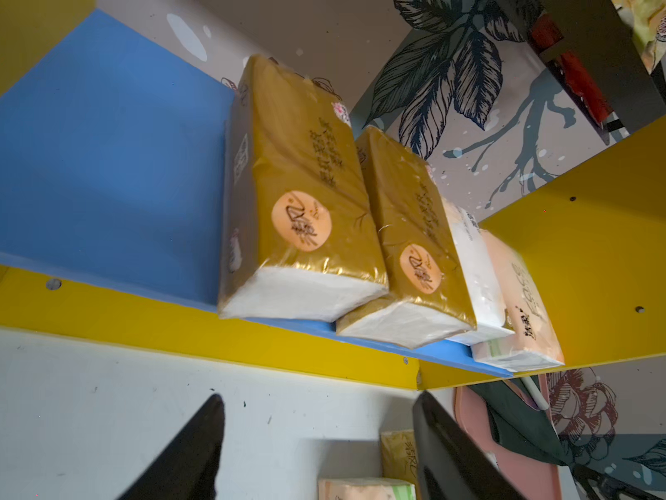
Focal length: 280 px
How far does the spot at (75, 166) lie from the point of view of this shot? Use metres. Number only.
0.156
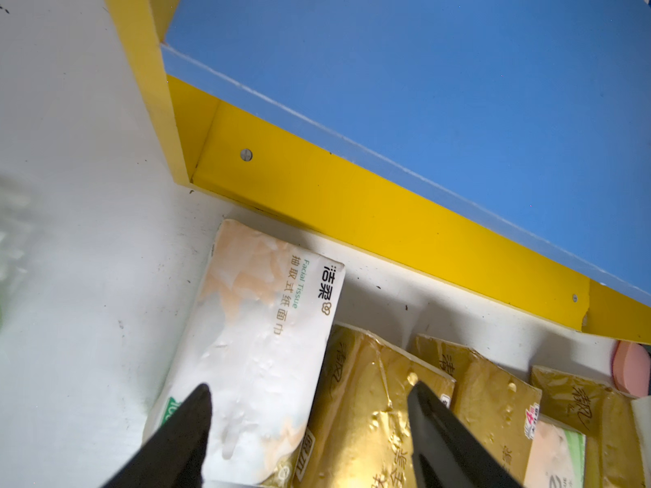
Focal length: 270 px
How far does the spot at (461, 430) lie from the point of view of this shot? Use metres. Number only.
0.075
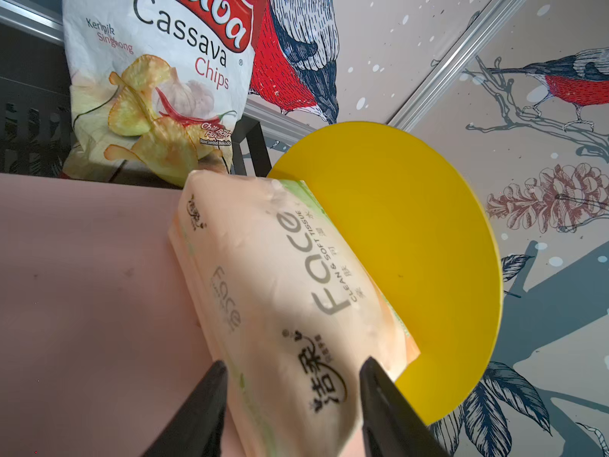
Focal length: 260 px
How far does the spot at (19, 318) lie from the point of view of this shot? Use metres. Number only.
0.101
